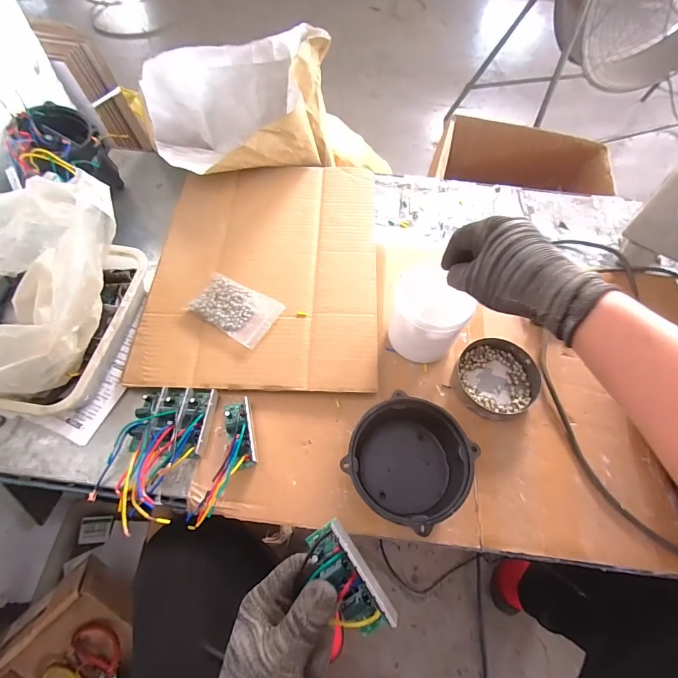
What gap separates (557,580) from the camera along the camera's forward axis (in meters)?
0.626

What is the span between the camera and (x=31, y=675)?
0.632m

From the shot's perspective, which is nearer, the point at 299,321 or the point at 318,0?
the point at 299,321

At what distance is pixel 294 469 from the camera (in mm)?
461

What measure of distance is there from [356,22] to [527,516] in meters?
2.251

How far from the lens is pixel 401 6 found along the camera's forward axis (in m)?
1.952

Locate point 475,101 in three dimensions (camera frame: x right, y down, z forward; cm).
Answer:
(62.9, -109.3, 175.9)

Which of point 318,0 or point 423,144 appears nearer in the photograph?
point 423,144

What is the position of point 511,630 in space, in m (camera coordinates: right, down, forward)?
(0.375, 0.635, 0.832)

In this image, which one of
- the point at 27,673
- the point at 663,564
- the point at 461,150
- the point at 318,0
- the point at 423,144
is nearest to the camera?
the point at 663,564

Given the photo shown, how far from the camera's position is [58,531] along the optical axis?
0.750m

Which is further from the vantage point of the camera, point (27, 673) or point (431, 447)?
point (27, 673)

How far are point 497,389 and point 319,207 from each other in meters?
0.399

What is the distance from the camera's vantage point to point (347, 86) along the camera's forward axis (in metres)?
1.457

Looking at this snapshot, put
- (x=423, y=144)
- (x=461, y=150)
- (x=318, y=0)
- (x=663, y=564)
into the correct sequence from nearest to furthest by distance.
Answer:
(x=663, y=564) → (x=461, y=150) → (x=423, y=144) → (x=318, y=0)

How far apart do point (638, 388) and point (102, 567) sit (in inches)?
33.15

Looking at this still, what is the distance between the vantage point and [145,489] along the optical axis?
41.9 cm

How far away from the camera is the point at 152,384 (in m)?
0.487

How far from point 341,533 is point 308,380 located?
0.226 meters

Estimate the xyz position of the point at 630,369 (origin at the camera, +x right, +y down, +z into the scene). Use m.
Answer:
(0.217, 0.022, 0.284)

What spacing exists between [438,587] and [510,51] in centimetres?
250.2

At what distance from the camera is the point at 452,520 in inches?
16.92

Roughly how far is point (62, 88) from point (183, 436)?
2.116 feet
